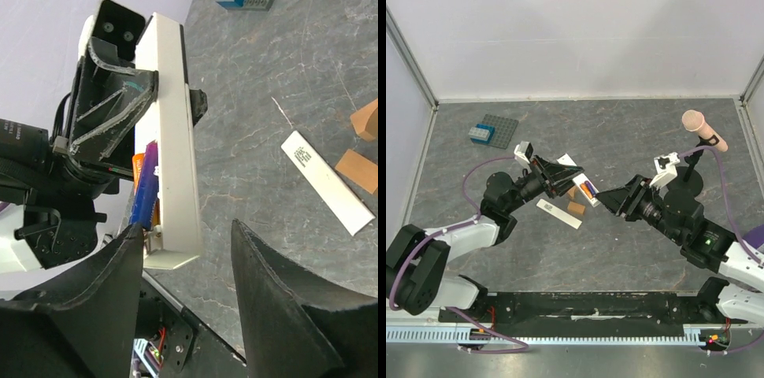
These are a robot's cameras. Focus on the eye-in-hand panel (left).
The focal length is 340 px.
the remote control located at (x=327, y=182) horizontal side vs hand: right
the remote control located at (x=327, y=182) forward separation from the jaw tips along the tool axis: 6.4 inches
